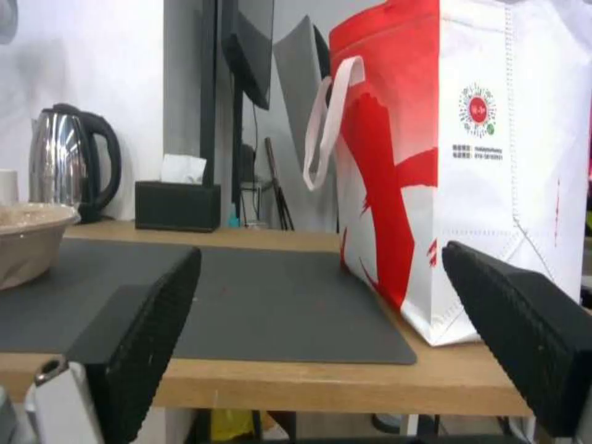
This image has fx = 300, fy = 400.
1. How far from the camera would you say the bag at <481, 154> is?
312 millimetres
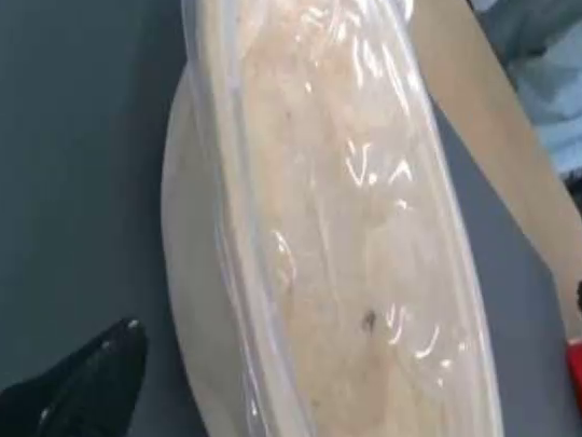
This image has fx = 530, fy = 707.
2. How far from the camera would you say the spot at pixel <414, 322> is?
210 millimetres
